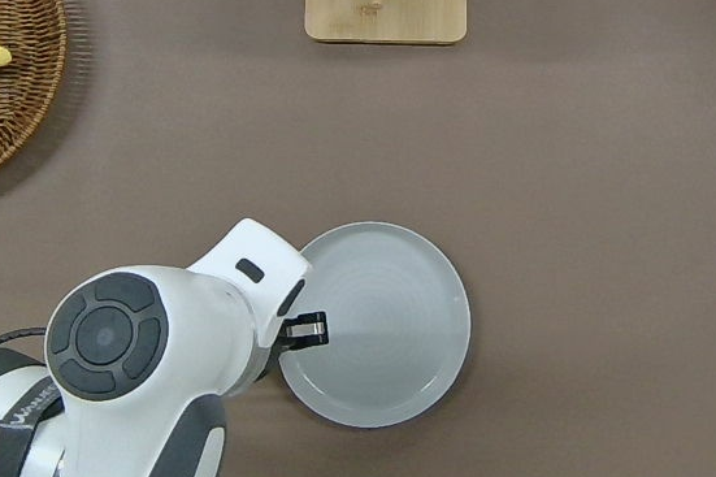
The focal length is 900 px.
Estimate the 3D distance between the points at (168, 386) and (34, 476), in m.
0.095
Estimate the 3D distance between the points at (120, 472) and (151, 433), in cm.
2.6
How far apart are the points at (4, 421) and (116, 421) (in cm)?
8.5
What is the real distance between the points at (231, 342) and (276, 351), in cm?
12.2
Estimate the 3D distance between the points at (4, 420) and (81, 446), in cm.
6.3
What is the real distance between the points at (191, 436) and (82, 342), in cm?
8.6
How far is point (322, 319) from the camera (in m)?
0.749
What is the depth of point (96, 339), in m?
0.492
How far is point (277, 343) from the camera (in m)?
0.690
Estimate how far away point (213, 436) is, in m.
0.546
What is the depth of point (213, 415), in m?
0.547
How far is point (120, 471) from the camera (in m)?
0.500
